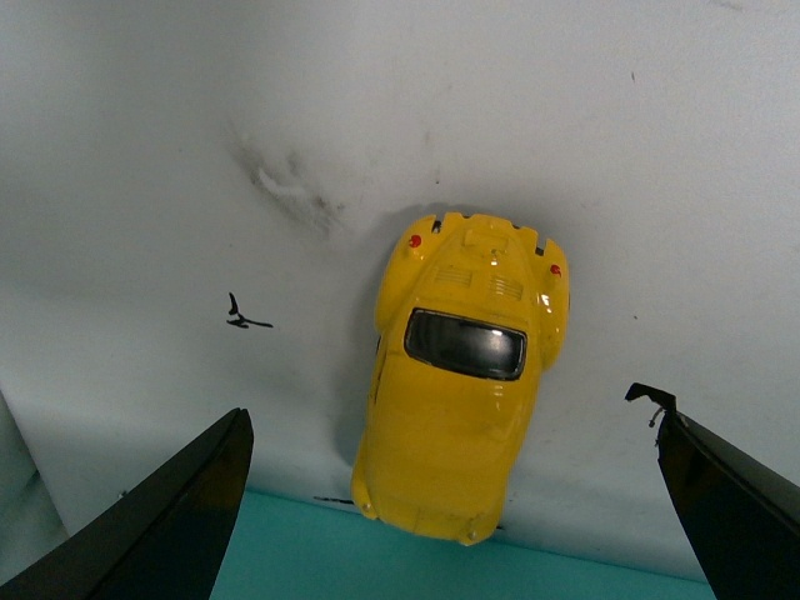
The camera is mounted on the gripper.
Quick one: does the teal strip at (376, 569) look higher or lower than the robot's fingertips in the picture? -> lower
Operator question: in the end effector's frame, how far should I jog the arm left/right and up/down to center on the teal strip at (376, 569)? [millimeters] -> left 17 millimeters / down 91 millimeters
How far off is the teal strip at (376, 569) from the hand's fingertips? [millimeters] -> 96 millimeters
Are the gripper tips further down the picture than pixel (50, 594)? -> no
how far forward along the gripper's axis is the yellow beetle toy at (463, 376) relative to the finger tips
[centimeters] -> 0.8 centimeters
